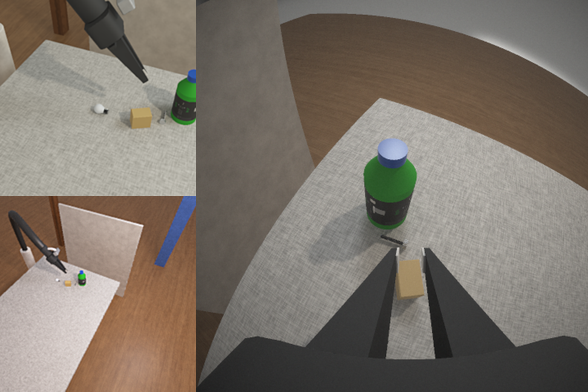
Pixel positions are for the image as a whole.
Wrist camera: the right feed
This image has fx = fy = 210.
Input: Is the bolt at 395,241 set back farther from the camera than the block at 409,280? Write 1 for yes and 0 for no.
Output: 1
Input: The block at 409,280 to the bottle at 389,184, how far, in cm?
Output: 11.0
Input: closer one? pixel 370,77 / the bottle at 389,184
Output: bottle at 389,184
Input: Tell me the distance from the camera to pixel 389,86. (Unit: cm)
Output: 163.3
Input: how far away is pixel 230,176 from the camera in this shot
(Unit: cm)
Output: 48.8
Input: What depth does the camera see pixel 582,247 at, in cm?
Output: 29.7
Input: Please tell me the depth of pixel 411,233 as seen from the camera. (Unit: cm)
Output: 30.2
